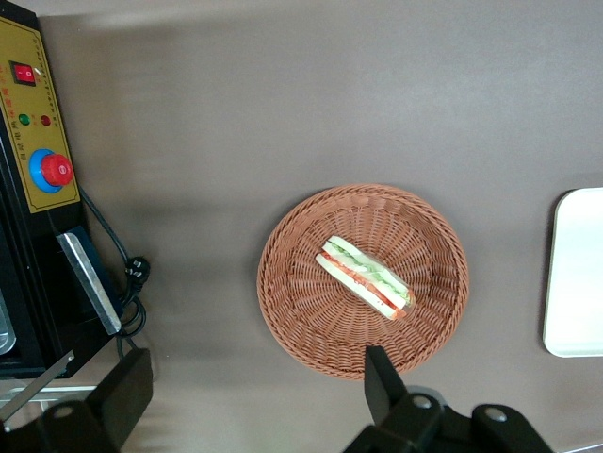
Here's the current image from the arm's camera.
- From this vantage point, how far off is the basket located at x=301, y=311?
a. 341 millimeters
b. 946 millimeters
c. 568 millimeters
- c
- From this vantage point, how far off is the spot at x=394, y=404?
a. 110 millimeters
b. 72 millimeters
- a
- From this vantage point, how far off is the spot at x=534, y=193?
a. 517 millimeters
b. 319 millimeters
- a
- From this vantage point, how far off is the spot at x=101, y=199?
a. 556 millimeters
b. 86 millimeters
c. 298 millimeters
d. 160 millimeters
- a
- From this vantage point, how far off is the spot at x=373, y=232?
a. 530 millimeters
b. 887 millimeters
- a
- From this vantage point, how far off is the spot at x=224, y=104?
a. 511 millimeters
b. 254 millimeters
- a
